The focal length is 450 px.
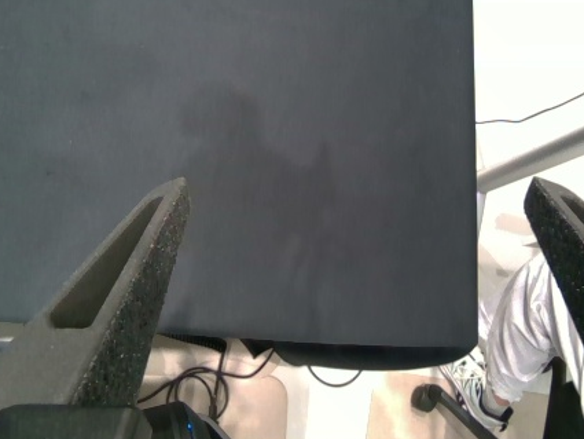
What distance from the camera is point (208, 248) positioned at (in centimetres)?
35.5

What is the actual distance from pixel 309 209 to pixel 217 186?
79 mm

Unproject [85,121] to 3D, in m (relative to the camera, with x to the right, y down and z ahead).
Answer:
(-0.158, -0.075, 0.350)

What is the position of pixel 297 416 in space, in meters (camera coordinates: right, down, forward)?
(0.015, 0.484, 1.104)

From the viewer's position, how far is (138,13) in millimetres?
376

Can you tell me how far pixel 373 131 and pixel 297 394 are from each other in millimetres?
875

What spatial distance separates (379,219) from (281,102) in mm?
135

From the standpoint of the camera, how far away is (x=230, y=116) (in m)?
0.38

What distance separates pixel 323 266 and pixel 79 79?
24.4 centimetres

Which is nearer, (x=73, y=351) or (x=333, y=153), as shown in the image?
(x=73, y=351)

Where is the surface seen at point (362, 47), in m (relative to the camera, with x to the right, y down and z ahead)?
(0.068, -0.165, 0.423)

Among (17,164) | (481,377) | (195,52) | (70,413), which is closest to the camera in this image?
(70,413)

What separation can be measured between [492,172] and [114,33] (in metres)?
0.87

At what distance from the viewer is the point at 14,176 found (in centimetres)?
33.1

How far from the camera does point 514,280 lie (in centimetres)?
90.9

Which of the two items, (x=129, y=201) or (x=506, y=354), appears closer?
(x=129, y=201)

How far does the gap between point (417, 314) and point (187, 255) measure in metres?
0.20

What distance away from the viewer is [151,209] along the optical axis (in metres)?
0.11

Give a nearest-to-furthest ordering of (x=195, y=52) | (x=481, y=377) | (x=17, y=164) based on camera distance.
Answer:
1. (x=17, y=164)
2. (x=195, y=52)
3. (x=481, y=377)

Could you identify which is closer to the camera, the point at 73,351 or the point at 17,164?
the point at 73,351

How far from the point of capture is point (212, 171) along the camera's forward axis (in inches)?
14.42

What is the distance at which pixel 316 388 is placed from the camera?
1125 millimetres

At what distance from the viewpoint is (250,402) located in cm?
108.3
